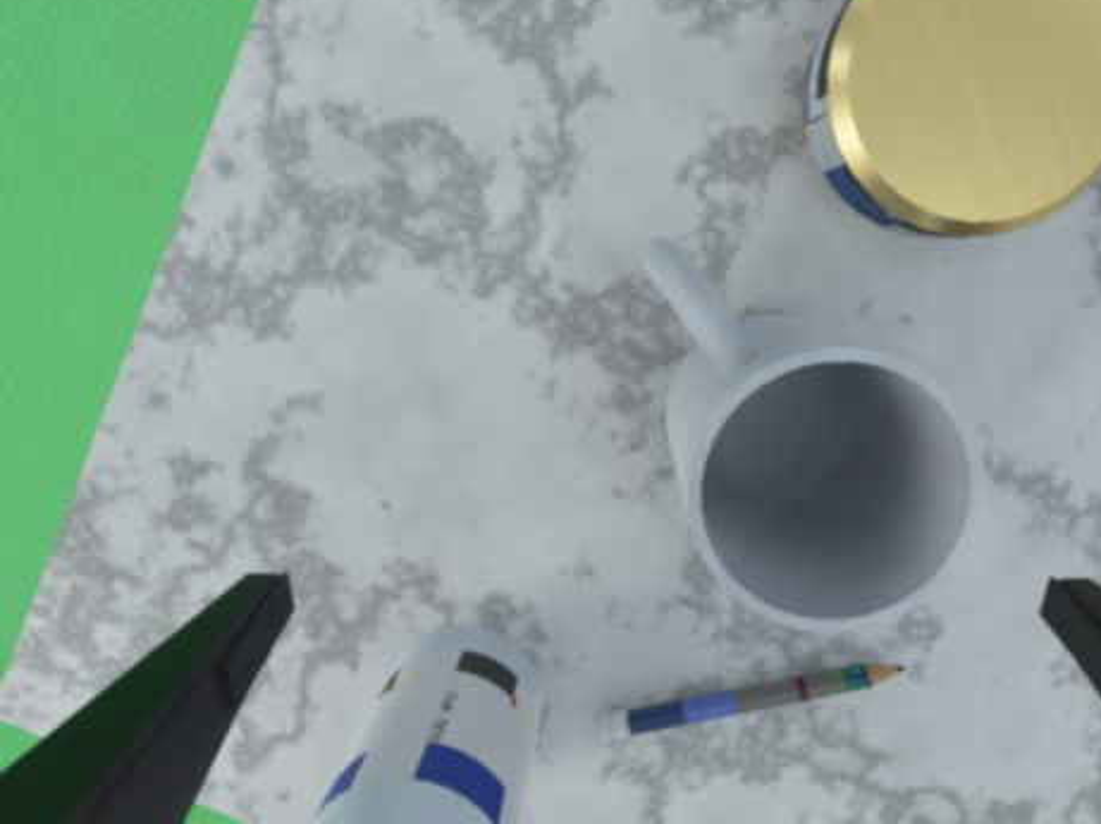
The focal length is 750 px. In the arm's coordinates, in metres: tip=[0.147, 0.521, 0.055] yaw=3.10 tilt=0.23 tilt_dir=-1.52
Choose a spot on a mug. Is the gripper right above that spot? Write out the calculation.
Mug: at (813, 462)
Where the gripper would land: (642, 396)
Gap right in the picture ≈ 0.057 m
Gap up in the picture ≈ -0.021 m
Picture right, in the arm's axes = (cos(yaw), sin(yaw)) = (cos(3.10), sin(3.10)) = (-0.999, 0.042)
Picture up, in the arm's axes = (-sin(yaw), cos(yaw)) = (-0.042, -0.999)
Move = gap right × picture right + gap up × picture up = 0.057 × (-0.999, 0.042) + (-0.021) × (-0.042, -0.999) = (-0.056, 0.023) m
Goal = tip + move = (0.147, 0.521) + (-0.056, 0.023) = (0.091, 0.544) m
Distance to move = √((-0.056)² + 0.023²) = 0.061 m
Lined up (within 0.02 m)? 0.061 ≥ 0.02, so no
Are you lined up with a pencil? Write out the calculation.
Pencil: at (741, 700)
Where the gripper would land: (642, 396)
Gap right in the picture ≈ 0.036 m
Gap up in the picture ≈ -0.105 m
Picture right, in the arm's axes = (cos(yaw), sin(yaw)) = (cos(3.10), sin(3.10)) = (-0.999, 0.042)
Picture up, in the arm's axes = (-sin(yaw), cos(yaw)) = (-0.042, -0.999)
Move = gap right × picture right + gap up × picture up = 0.036 × (-0.999, 0.042) + (-0.105) × (-0.042, -0.999) = (-0.032, 0.106) m
Goal = tip + move = (0.147, 0.521) + (-0.032, 0.106) = (0.115, 0.627) m
Distance to move = √((-0.032)² + 0.106²) = 0.111 m
Lined up (within 0.02 m)? 0.111 ≥ 0.02, so no
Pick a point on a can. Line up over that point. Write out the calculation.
Can: at (975, 77)
Where the gripper would land: (642, 396)
Gap right in the picture ≈ 0.086 m
Gap up in the picture ≈ 0.096 m
Picture right, in the arm's axes = (cos(yaw), sin(yaw)) = (cos(3.10), sin(3.10)) = (-0.999, 0.042)
Picture up, in the arm's axes = (-sin(yaw), cos(yaw)) = (-0.042, -0.999)
Move = gap right × picture right + gap up × picture up = 0.086 × (-0.999, 0.042) + 0.096 × (-0.042, -0.999) = (-0.090, -0.092) m
Goal = tip + move = (0.147, 0.521) + (-0.090, -0.092) = (0.057, 0.429) m
Distance to move = √((-0.090)² + (-0.092)²) = 0.129 m
Lined up to begin with (within 0.02 m)? 0.129 ≥ 0.02, so no
